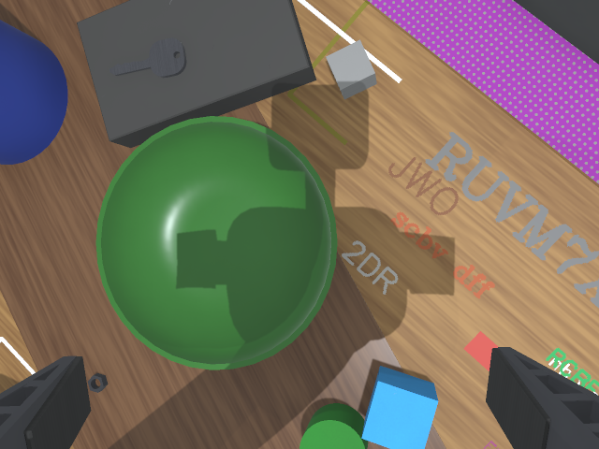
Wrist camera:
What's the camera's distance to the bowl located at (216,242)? 29.9 centimeters
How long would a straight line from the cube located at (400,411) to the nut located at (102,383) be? 18.0 centimeters
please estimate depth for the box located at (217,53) 27.8 centimeters
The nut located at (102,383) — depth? 31.0 centimeters
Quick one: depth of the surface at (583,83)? 87.8 centimeters
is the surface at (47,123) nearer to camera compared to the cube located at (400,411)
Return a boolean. false
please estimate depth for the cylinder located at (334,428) 26.2 centimeters
